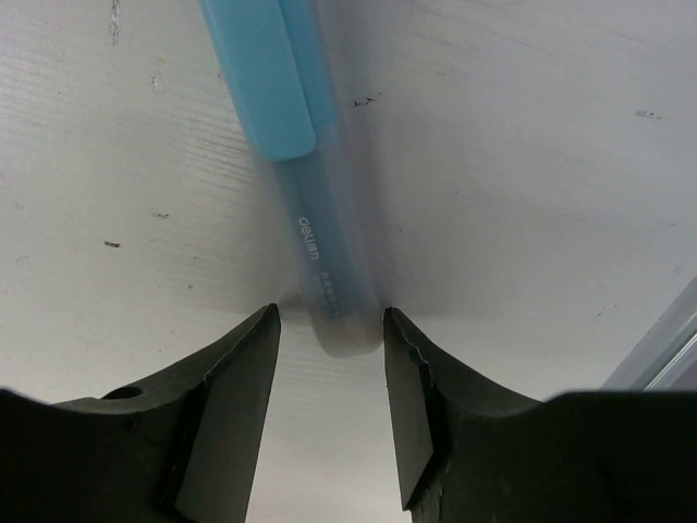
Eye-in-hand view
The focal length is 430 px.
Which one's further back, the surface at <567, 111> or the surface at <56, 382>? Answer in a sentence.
Ranking the surface at <567, 111> and the surface at <56, 382> by depth, the farther comes out as the surface at <56, 382>.
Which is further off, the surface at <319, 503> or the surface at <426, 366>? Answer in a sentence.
Of the pair the surface at <319, 503> and the surface at <426, 366>, the one farther out is the surface at <319, 503>.
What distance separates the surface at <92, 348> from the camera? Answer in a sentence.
From where the picture was taken, the surface at <92, 348> is about 16.4 cm away.
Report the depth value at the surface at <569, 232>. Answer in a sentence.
Looking through the camera, the surface at <569, 232> is about 13.4 cm away.
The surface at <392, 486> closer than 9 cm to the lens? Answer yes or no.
no
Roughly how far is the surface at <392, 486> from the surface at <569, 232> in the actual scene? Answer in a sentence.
From the surface at <392, 486> to the surface at <569, 232> it is 15.6 cm.
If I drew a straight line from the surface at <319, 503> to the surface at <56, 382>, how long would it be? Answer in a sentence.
The real-world distance between the surface at <319, 503> and the surface at <56, 382> is approximately 14.2 cm.
